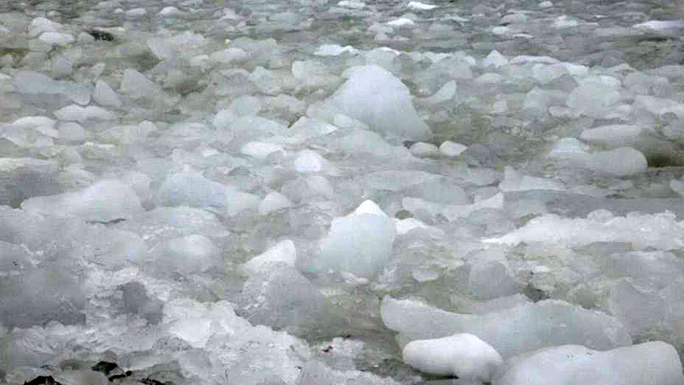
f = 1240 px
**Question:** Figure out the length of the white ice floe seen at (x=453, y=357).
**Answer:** 0.36m

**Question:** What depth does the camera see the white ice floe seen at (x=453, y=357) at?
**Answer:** 4.40m

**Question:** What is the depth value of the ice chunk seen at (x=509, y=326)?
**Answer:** 4.55m

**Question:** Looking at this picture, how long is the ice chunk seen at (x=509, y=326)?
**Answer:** 0.91m

